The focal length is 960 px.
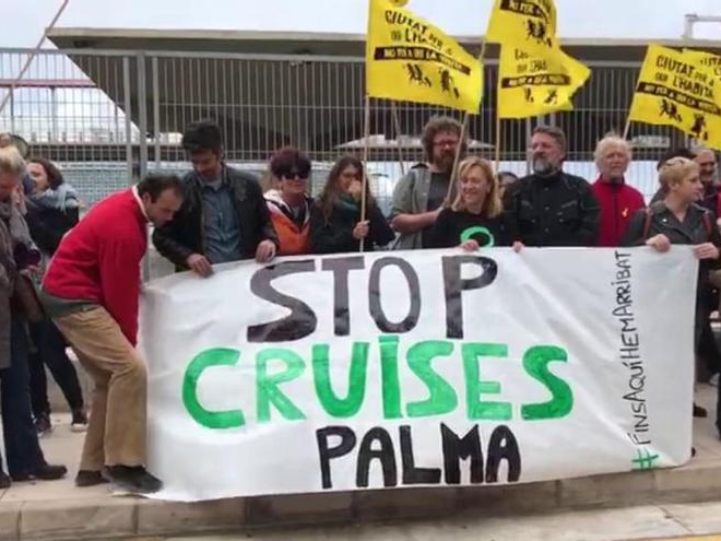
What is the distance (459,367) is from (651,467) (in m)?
1.17

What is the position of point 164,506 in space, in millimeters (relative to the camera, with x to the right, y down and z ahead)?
(-932, 1123, 4622)

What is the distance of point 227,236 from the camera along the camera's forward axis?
5.40 metres

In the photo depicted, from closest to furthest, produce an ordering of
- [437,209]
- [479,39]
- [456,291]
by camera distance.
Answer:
[456,291] < [437,209] < [479,39]

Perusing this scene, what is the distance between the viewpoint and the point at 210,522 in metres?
4.67

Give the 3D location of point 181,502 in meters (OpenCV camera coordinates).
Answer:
(-0.85, 1.10, 4.62)

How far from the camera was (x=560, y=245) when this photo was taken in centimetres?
562

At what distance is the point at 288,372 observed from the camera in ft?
15.4

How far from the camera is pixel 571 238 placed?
18.4ft

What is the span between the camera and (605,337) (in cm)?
498

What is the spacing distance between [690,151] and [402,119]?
7.76 ft

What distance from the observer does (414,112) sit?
806 cm

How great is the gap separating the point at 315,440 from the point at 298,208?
5.81ft

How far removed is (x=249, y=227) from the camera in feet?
17.7

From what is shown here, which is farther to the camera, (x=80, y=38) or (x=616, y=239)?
(x=80, y=38)

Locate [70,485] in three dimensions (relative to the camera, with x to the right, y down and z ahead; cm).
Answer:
(-147, 109, 494)

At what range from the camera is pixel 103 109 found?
735 cm

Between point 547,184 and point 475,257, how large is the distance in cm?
101

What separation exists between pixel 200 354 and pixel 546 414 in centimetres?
174

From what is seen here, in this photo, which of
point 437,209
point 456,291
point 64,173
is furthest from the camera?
point 64,173

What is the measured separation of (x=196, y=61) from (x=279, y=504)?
13.5ft

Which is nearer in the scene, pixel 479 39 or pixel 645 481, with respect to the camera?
pixel 645 481

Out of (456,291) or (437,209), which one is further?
(437,209)
